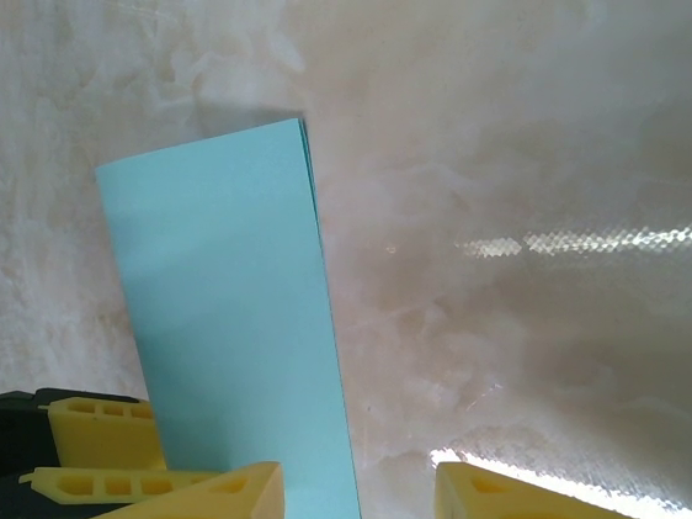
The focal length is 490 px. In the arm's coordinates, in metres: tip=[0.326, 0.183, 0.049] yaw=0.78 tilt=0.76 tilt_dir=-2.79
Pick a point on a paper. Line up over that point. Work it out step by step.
Paper: pixel (228, 310)
Going straight down, the gripper lands at: (463, 420)
Error right in the image ≈ -0.078 m
Error up in the image ≈ 0.022 m
Image right, in the arm's axes = (cos(yaw), sin(yaw)) = (cos(0.78), sin(0.78)) = (0.711, 0.703)
Image up, in the arm's axes = (-sin(yaw), cos(yaw)) = (-0.703, 0.711)
Move = error right × image right + error up × image up = -0.078 × (0.711, 0.703) + 0.022 × (-0.703, 0.711) = (-0.071, -0.039) m
Goal = tip + move = (0.326, 0.183) + (-0.071, -0.039) = (0.255, 0.144) m
Length of the move = √((-0.071)² + (-0.039)²) = 0.081 m
Lined up to begin with (within 0.02 m)? 0.081 ≥ 0.02, so no
